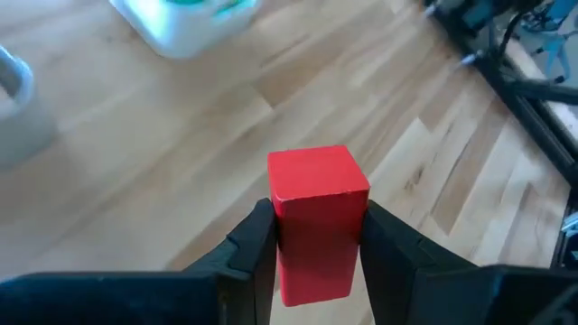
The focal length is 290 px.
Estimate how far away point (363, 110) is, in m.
0.371
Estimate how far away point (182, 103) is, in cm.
27.8
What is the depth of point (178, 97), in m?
0.278
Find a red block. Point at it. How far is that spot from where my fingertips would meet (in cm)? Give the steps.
Where the fingertips would meet: at (318, 216), depth: about 11.0 cm
Red block: at (318, 181), depth: about 9.6 cm
Forward = object depth - fingertip depth = 9.6 - 11.0 = -1.4 cm
Right of the fingertips: about -0.1 cm
Down from the fingertips: about -1.4 cm
Straight-line distance = sqrt(forward^2 + right^2 + down^2) = sqrt((-1.4)^2 + (-0.1)^2 + (-1.4)^2) = 2.0 cm
